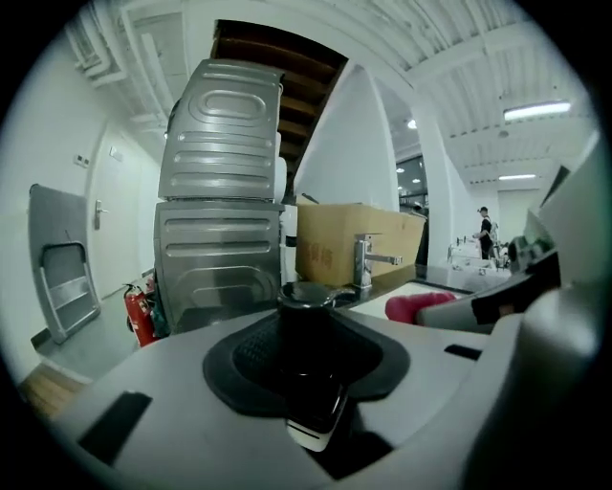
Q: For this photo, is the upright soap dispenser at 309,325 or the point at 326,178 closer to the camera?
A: The upright soap dispenser at 309,325.
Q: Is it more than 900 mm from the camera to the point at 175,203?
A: No.
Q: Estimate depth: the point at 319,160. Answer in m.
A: 1.629 m.
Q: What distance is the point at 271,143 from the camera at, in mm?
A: 565 mm.
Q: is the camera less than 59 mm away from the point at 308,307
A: No.
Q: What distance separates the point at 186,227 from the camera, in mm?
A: 445 mm.
